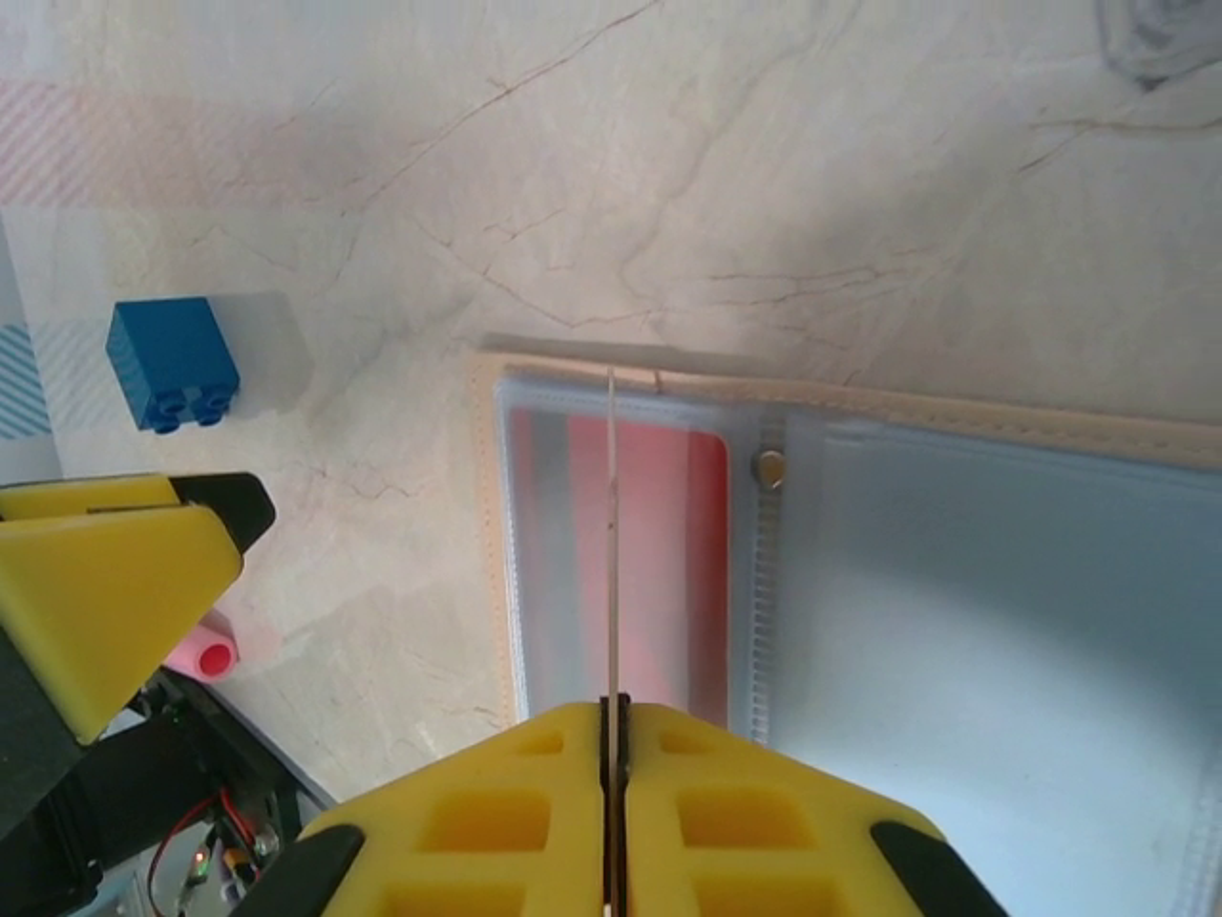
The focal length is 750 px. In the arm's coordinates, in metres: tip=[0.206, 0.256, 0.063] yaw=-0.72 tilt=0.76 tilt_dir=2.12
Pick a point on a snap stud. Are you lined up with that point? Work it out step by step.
Snap stud: at (770, 467)
Spot straight below the gripper: (816, 605)
Error right in the image ~ -0.011 m
Error up in the image ~ 0.023 m
Image right, in the arm's axes = (cos(yaw), sin(yaw)) = (cos(-0.72), sin(-0.72)) = (0.752, -0.659)
Image up, in the arm's axes = (-sin(yaw), cos(yaw)) = (0.659, 0.752)
Move = error right * image right + error up * image up = -0.011 * (0.752, -0.659) + 0.023 * (0.659, 0.752) = (0.007, 0.025) m
Goal = tip + move = (0.206, 0.256) + (0.007, 0.025) = (0.213, 0.281) m
Distance to move = sqrt(0.007**2 + 0.025**2) = 0.026 m
Lined up (within 0.02 m)? 0.026 >= 0.02, so no
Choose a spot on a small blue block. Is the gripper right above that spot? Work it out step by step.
Small blue block: at (174, 360)
Spot straight below the gripper: (816, 605)
Error right in the image ~ -0.250 m
Error up in the image ~ 0.028 m
Image right, in the arm's axes = (cos(yaw), sin(yaw)) = (cos(-0.72), sin(-0.72)) = (0.752, -0.659)
Image up, in the arm's axes = (-sin(yaw), cos(yaw)) = (0.659, 0.752)
Move = error right * image right + error up * image up = -0.250 * (0.752, -0.659) + 0.028 * (0.659, 0.752) = (-0.170, 0.186) m
Goal = tip + move = (0.206, 0.256) + (-0.170, 0.186) = (0.036, 0.442) m
Distance to move = sqrt((-0.170)**2 + 0.186**2) = 0.252 m
Lined up (within 0.02 m)? 0.252 >= 0.02, so no
